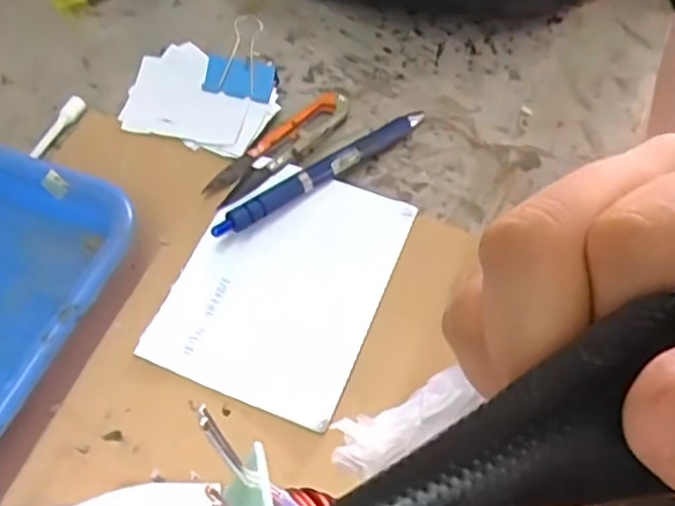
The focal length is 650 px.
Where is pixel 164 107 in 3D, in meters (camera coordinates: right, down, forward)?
(-0.099, -0.083, 0.372)

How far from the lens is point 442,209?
35.9cm

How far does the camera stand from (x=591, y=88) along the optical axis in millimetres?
409

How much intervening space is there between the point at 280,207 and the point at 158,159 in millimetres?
78

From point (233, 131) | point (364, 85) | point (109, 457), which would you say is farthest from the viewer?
point (364, 85)

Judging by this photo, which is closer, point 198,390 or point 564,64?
point 198,390

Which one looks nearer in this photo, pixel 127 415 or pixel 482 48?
pixel 127 415

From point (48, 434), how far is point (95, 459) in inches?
0.97

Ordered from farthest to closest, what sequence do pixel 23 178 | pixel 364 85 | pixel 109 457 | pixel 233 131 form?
pixel 364 85 > pixel 233 131 > pixel 23 178 > pixel 109 457

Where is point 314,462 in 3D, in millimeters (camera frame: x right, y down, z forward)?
(-10, 90, 280)

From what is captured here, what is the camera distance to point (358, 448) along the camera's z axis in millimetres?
179

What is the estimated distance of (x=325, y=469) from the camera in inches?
10.95

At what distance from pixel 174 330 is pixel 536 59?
0.925 feet

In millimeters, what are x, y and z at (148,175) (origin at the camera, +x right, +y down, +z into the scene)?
(-101, -42, 348)

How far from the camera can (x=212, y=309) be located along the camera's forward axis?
1.026ft

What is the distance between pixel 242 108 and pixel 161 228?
0.287ft

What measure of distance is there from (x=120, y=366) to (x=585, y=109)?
12.00 inches

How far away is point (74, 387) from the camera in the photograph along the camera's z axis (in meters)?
0.292

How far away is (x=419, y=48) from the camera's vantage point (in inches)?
16.36

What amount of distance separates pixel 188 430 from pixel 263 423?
3.3cm

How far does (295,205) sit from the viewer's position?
0.338 meters

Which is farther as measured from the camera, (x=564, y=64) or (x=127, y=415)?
(x=564, y=64)

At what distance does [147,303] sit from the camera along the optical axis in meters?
0.312
